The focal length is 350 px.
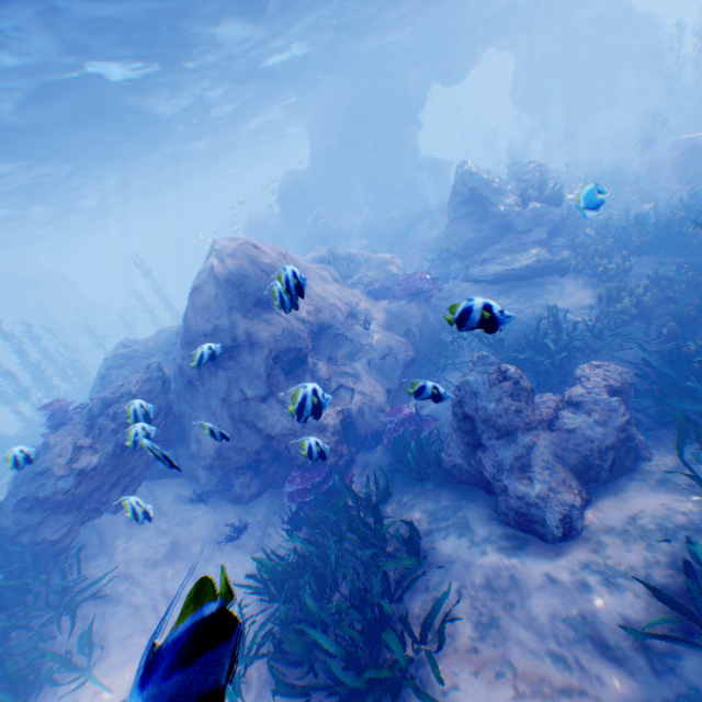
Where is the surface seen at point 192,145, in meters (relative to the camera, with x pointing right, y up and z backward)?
(-12.24, 15.88, -27.11)

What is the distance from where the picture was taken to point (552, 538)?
16.3 ft

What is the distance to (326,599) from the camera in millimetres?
6020

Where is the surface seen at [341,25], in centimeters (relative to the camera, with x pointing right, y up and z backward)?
(-48, 1690, -1823)

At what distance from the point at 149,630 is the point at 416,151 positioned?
31.5 m

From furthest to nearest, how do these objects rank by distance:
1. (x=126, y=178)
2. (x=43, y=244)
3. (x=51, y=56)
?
(x=43, y=244) → (x=126, y=178) → (x=51, y=56)

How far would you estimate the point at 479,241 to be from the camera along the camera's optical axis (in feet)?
45.8

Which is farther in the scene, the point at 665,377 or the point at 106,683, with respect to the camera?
the point at 665,377

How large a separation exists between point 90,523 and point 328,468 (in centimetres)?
603

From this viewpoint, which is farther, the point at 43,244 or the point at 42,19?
the point at 43,244

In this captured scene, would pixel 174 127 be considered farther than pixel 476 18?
No

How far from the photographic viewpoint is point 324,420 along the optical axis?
818 centimetres

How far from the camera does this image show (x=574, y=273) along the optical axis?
11258 mm

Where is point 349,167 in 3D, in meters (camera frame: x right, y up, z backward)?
(-0.13, 14.98, -28.62)

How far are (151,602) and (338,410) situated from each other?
214 inches

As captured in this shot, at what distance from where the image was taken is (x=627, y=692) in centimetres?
348

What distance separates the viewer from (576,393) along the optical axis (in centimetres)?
632

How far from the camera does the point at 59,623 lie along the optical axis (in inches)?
259

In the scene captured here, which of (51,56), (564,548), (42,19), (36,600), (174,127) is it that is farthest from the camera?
(174,127)

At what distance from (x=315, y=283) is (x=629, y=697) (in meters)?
10.6

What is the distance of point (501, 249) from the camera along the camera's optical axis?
12789mm

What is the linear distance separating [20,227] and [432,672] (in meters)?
39.5

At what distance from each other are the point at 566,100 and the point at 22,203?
40.2m
